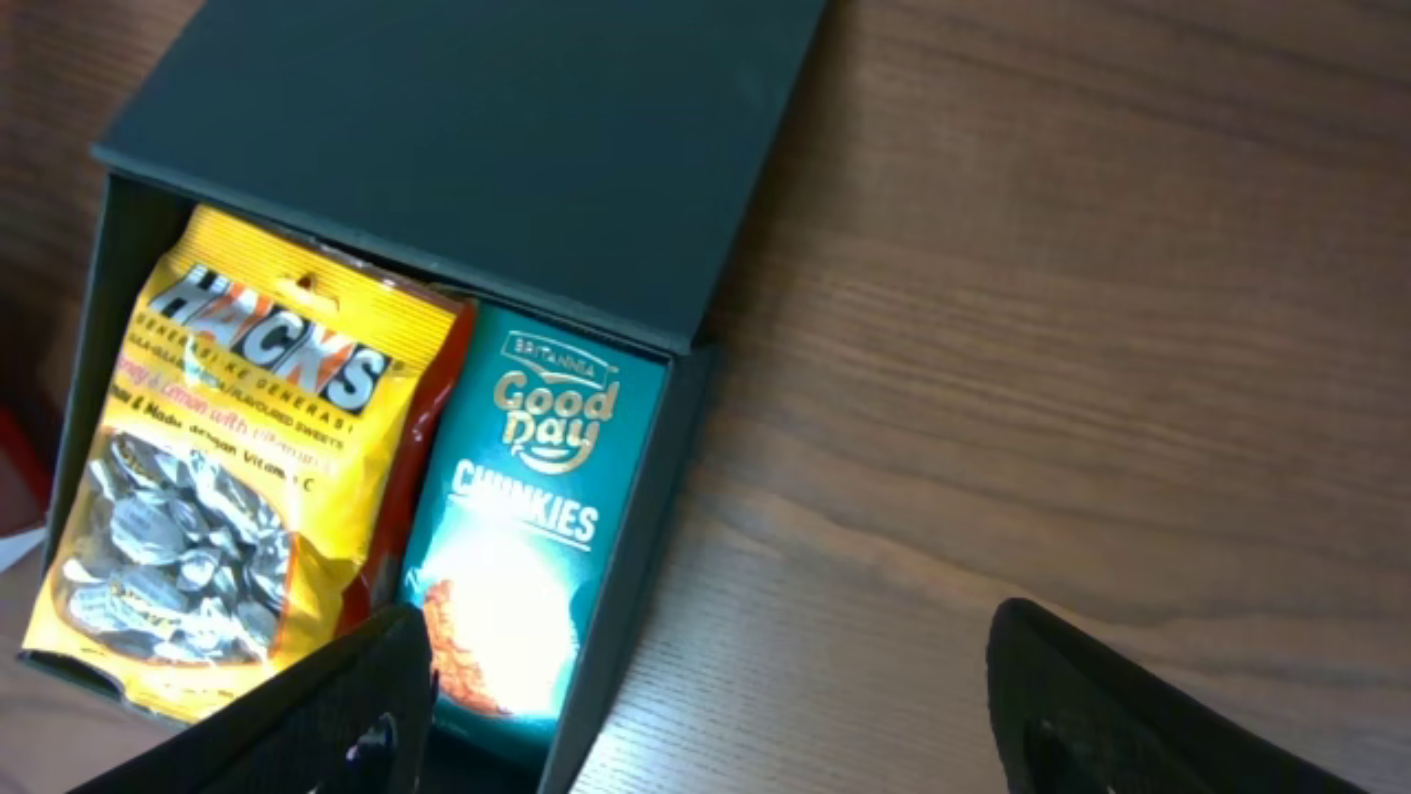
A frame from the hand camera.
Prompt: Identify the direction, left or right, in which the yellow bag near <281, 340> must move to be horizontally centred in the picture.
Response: right

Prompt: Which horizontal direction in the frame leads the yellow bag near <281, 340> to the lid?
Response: right

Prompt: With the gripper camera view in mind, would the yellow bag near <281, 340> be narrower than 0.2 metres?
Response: yep

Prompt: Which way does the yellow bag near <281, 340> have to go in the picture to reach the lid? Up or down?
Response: up

